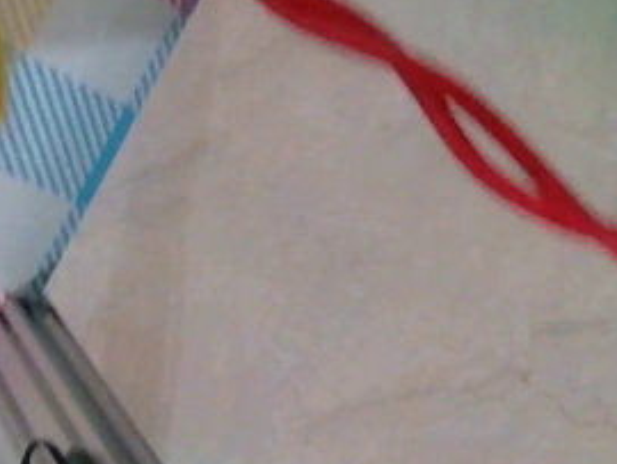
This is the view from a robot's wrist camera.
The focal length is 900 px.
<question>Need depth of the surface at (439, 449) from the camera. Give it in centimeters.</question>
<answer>35.4</answer>
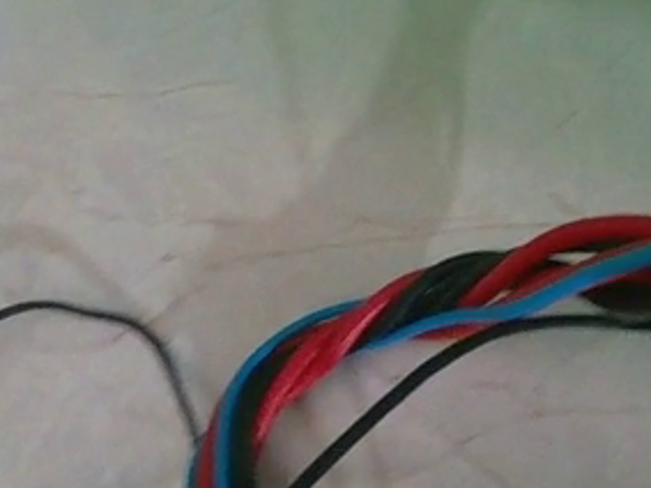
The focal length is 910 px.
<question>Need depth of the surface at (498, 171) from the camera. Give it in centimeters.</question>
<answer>14.2</answer>
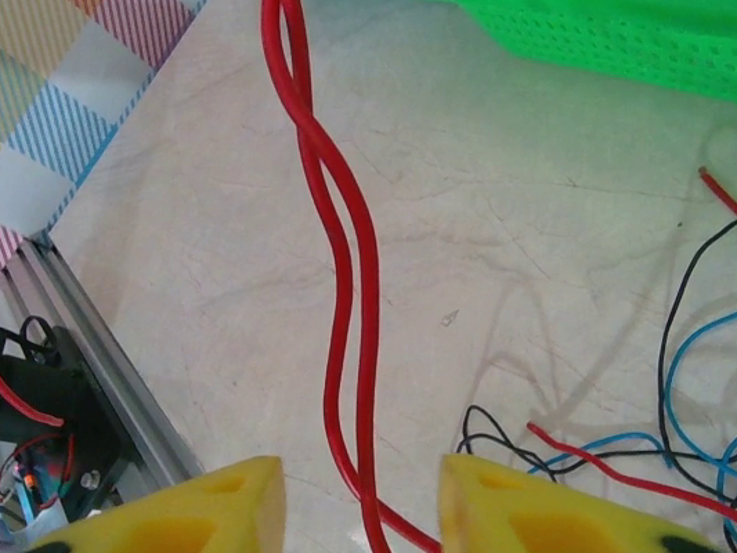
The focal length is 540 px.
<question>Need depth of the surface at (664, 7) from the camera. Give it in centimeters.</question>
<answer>17.4</answer>
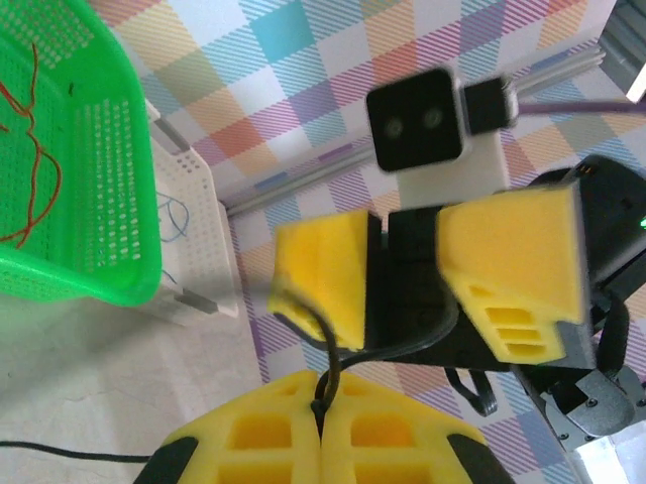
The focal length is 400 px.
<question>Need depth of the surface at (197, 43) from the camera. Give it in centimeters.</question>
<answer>61.8</answer>
